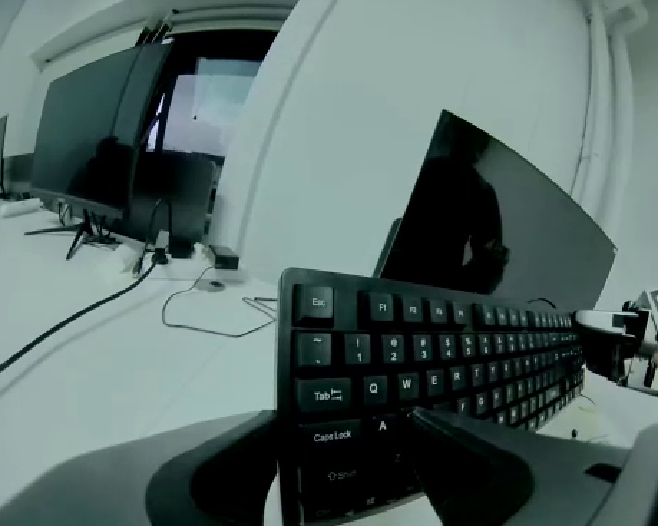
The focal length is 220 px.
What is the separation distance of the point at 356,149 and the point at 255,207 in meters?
0.315

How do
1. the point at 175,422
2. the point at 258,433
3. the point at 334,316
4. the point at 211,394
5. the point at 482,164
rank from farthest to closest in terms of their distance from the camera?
1. the point at 482,164
2. the point at 211,394
3. the point at 175,422
4. the point at 334,316
5. the point at 258,433

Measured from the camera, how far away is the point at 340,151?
1.871 ft

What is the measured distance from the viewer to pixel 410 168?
564 millimetres

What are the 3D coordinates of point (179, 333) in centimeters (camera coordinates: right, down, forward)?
(-21.5, 9.2, 26.7)

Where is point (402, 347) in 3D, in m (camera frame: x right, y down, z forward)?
(0.039, 0.044, 0.104)

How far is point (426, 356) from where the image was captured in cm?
10.4

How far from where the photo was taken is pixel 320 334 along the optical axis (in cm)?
9.8

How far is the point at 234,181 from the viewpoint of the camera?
58.0cm

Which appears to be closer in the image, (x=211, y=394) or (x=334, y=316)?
(x=334, y=316)

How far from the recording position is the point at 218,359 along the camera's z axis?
0.247 metres

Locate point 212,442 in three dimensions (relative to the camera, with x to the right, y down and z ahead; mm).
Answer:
(-44, 62, 57)

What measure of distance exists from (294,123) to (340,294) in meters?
0.615

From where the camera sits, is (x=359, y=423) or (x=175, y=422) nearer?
(x=359, y=423)

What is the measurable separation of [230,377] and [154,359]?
9.8cm

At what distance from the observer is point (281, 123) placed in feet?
1.855

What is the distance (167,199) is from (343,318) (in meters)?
0.613

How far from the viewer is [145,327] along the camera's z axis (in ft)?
0.819

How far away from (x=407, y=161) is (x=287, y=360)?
0.617 meters

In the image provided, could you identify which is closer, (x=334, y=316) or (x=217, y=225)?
(x=334, y=316)

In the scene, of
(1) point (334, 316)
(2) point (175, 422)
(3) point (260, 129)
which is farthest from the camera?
(3) point (260, 129)

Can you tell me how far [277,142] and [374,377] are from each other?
64.1 cm

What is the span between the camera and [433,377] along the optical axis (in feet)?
0.331
